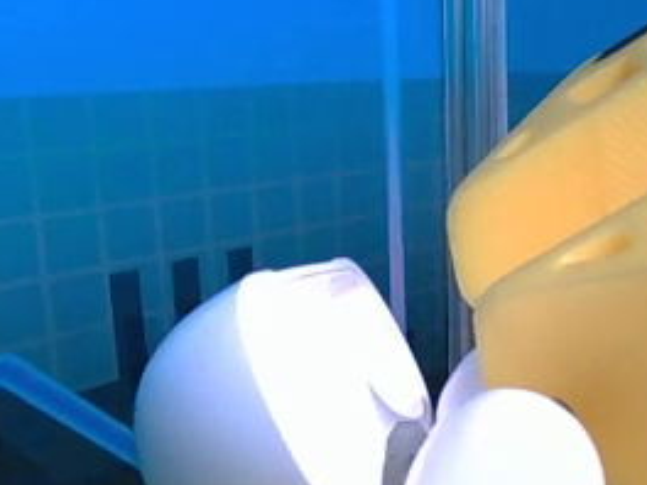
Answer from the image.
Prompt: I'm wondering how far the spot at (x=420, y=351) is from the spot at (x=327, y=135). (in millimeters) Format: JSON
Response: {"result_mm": 205}

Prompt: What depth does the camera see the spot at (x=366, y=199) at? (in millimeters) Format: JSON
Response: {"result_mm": 734}

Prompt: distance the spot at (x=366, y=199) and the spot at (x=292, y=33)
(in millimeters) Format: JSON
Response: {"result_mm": 139}

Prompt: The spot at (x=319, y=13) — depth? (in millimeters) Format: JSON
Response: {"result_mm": 683}

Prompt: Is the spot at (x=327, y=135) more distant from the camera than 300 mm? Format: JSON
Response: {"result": true}

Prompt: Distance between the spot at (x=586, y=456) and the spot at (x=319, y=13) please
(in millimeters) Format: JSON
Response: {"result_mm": 641}

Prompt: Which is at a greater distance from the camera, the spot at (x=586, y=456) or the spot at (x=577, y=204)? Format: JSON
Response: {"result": "spot at (x=577, y=204)"}

